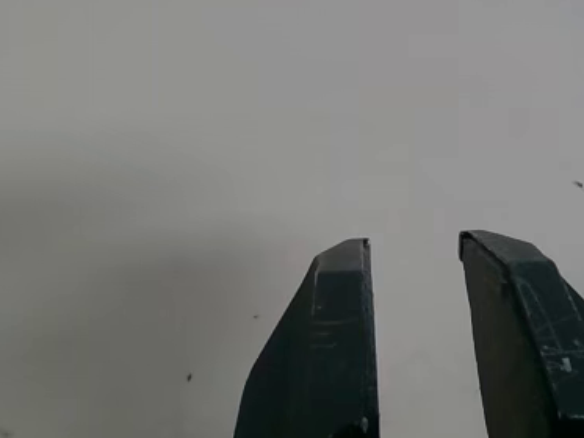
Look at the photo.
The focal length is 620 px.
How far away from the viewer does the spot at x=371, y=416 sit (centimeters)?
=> roughly 6.2cm
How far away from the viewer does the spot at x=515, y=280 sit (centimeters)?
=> roughly 7.5cm
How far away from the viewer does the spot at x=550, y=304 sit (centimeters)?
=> roughly 7.1cm
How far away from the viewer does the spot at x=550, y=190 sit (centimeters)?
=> roughly 25.4cm
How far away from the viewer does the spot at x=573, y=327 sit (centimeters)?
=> roughly 6.8cm
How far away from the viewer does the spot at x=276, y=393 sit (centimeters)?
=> roughly 6.7cm
